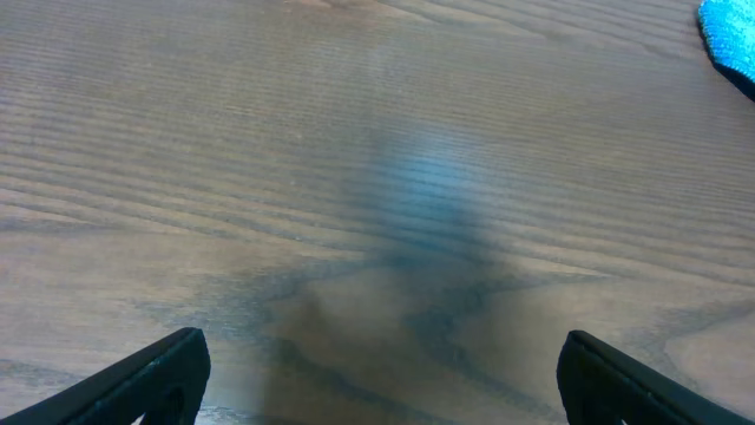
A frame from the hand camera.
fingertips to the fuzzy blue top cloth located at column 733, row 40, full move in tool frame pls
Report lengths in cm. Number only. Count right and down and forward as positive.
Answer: (+27.0, -6.3, +25.0)
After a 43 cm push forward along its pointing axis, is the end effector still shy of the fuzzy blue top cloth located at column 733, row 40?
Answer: No
